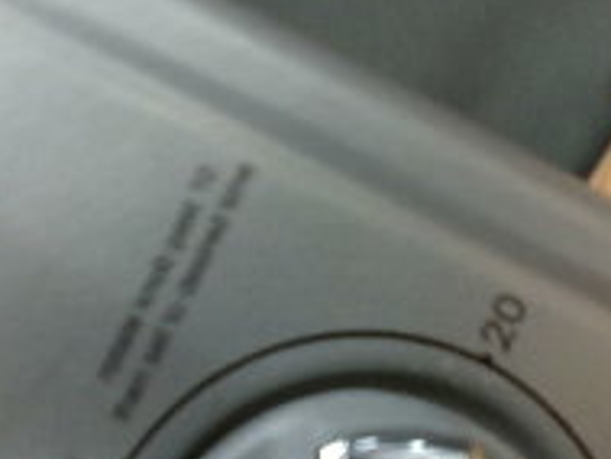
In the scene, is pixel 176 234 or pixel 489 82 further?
pixel 489 82

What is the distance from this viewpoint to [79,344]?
7.3 cm

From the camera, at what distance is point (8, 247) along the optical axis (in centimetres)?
7.3

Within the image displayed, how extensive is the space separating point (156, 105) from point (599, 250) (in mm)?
37

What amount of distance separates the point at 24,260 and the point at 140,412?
0.01 meters

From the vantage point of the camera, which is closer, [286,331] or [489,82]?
[286,331]

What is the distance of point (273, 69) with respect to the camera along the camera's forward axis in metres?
0.08

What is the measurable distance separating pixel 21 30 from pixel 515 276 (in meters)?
0.04

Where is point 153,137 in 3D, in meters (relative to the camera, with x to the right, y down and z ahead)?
(-0.012, -0.007, 0.075)

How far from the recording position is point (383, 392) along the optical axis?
0.08m

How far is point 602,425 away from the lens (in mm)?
79

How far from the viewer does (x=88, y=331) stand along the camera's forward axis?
7.3 cm

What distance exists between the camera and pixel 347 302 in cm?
7.6

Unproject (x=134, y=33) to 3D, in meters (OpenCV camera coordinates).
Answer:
(-0.013, -0.015, 0.075)

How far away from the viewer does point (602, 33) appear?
0.34 metres

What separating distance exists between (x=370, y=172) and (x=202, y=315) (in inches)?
0.67

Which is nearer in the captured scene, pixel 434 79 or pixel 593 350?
pixel 593 350

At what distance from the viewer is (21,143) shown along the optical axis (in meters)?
0.07

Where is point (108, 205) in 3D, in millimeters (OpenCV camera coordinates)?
(-15, -2, 74)

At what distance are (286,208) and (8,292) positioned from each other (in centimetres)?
2.1
